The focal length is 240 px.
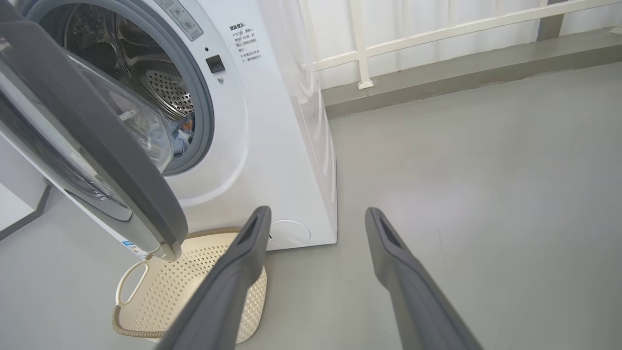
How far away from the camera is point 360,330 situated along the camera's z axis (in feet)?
1.329

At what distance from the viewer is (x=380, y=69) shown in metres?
1.131

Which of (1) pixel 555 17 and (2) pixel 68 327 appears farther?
(1) pixel 555 17

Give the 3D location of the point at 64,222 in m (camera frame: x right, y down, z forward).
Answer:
(-1.165, 0.215, 1.049)

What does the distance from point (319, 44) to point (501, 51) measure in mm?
814

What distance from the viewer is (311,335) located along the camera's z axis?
0.419m

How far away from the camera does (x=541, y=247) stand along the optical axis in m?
0.422

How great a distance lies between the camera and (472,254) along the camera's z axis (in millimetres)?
452

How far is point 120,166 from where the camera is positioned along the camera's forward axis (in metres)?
0.182

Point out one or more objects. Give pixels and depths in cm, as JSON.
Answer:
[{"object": "clothes", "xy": [180, 139], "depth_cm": 47.2}]

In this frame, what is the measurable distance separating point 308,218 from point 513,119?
2.459 ft

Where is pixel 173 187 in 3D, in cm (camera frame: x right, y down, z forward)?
(-29.2, 2.3, 48.7)

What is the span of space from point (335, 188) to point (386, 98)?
1.899 ft

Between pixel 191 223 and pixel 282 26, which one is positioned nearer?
pixel 282 26

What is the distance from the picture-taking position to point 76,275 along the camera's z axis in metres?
0.733

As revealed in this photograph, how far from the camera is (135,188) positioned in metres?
0.193

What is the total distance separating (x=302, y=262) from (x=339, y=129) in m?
0.632

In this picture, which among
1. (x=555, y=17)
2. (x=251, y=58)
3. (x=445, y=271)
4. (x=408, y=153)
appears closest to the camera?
(x=251, y=58)
